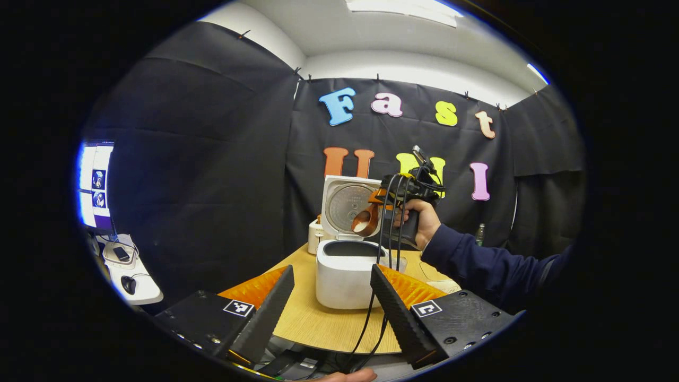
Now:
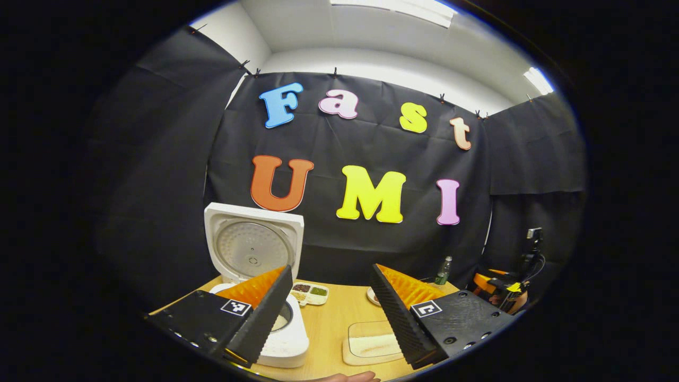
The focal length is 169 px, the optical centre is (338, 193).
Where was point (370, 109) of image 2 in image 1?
[411, 108]
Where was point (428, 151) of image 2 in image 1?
[460, 140]
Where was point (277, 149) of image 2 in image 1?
[343, 142]
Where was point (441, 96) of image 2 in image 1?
[466, 93]
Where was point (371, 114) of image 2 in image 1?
[413, 112]
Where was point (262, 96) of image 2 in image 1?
[321, 99]
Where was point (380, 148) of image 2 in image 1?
[423, 139]
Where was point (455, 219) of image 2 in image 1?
[486, 196]
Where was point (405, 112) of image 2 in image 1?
[439, 109]
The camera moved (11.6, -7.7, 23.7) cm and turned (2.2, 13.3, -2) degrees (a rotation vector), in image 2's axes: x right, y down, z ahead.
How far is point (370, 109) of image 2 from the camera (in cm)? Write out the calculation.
In image 1: (411, 108)
Lens distortion: too large to triangulate
Depth ≈ 85.1 cm
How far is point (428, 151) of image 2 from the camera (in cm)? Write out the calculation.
In image 1: (460, 140)
Lens distortion: too large to triangulate
Depth ≈ 83.7 cm
